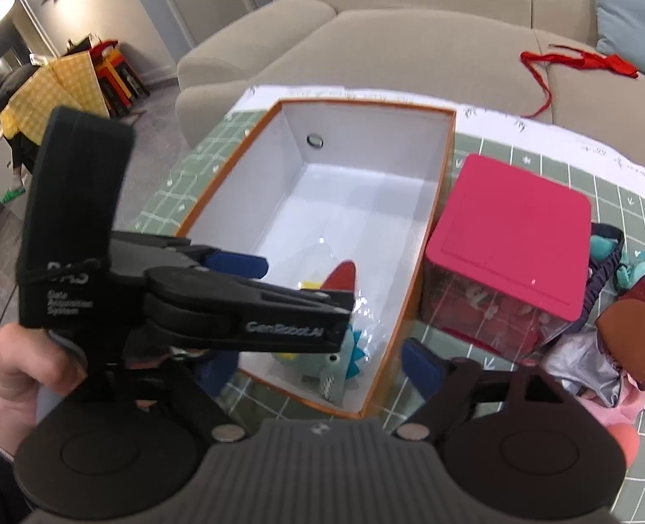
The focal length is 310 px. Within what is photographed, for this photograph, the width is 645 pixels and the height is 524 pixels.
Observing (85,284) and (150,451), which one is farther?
(85,284)

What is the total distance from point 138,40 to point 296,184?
8.102ft

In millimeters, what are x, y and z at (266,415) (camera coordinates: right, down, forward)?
(-56, 150, 281)

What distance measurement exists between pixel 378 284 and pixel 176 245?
207 millimetres

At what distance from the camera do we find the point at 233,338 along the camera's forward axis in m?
0.110

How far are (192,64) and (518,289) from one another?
100.9 cm

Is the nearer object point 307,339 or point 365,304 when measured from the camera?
point 307,339

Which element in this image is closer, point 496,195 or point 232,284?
point 232,284

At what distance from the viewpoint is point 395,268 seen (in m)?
0.329

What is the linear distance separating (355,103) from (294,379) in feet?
0.981

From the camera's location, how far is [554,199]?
19.4 cm

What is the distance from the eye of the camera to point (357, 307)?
0.316 meters

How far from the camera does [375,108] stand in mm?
313

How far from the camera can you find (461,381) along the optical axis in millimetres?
80

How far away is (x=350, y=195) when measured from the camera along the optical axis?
39.4 cm

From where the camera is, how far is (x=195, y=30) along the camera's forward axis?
184.3 cm

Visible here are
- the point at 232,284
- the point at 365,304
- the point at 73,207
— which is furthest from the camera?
the point at 365,304

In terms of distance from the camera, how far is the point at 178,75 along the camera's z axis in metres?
0.819

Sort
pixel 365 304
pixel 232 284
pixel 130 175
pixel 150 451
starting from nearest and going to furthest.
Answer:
pixel 150 451
pixel 232 284
pixel 365 304
pixel 130 175

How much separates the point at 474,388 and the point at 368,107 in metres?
0.315

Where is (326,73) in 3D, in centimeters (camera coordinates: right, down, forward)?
(1.0, -42.4, 61.8)

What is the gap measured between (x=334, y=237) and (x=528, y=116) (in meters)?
0.428

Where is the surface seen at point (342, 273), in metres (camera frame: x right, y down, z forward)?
(0.021, 0.012, 0.335)
